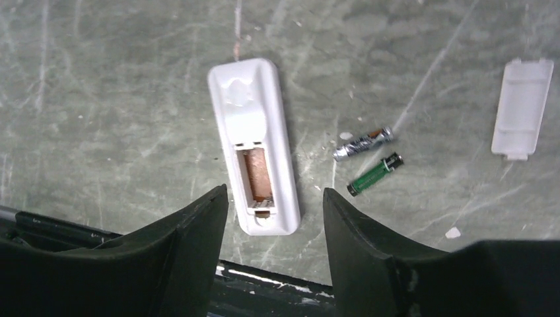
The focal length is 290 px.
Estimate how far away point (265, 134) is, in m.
0.197
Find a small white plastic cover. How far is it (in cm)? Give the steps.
Location: (527, 75)
Edge pixels: (511, 160), (530, 61)
Span in pixels = sqrt((530 - 511)**2 + (160 - 61)**2) = 101 px
Physical span ~ 5.9 cm
Distance = focal length * physical span / span in pixels = 290 * 5.9 / 101 = 16.9 cm
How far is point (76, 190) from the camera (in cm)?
28.5
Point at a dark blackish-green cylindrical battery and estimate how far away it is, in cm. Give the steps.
Location: (391, 162)
Edge pixels: (348, 191), (400, 156)
Span in pixels = sqrt((400 - 348)**2 + (191 - 156)**2) = 63 px
Physical span ~ 4.3 cm
Distance = focal length * physical span / span in pixels = 290 * 4.3 / 63 = 19.8 cm
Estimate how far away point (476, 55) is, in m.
0.171
